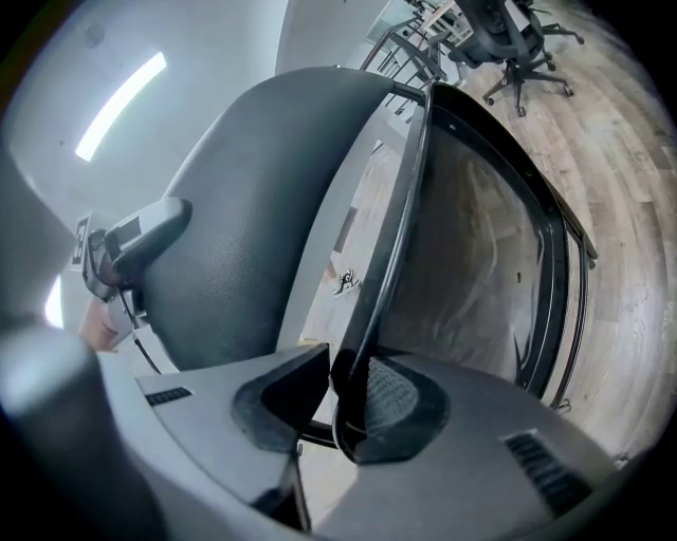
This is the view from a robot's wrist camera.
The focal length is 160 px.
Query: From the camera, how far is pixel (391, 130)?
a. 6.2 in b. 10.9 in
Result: b
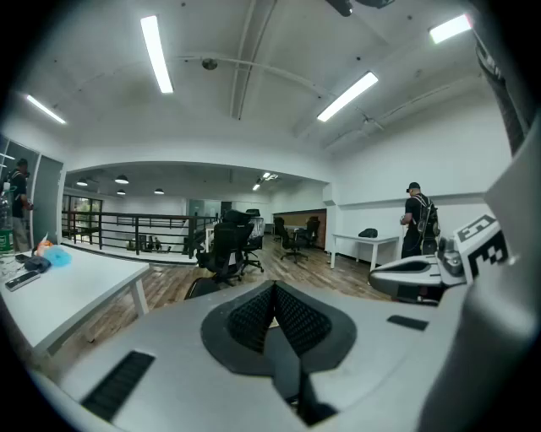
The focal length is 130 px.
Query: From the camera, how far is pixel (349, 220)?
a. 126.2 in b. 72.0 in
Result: a
